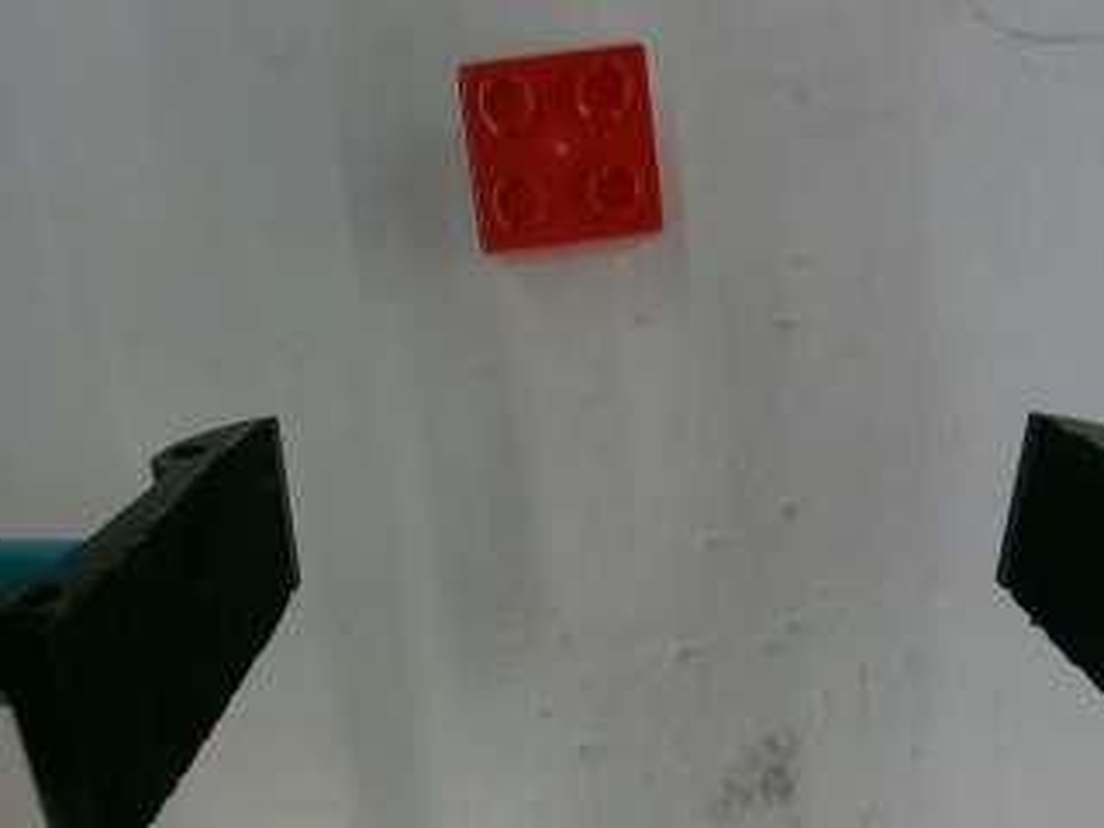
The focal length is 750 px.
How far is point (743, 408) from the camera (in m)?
0.160
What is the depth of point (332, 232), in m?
0.153
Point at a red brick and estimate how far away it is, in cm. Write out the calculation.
Position in the image: (560, 150)
Edges: (551, 55), (572, 244)
Span in the image = sqrt((572 - 551)^2 + (244 - 55)^2) = 190 px
Actual span ≈ 3.0 cm
Depth = focal length * actual span / span in the image = 750 * 3.0 / 190 = 11.8 cm
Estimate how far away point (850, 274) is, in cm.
15.7
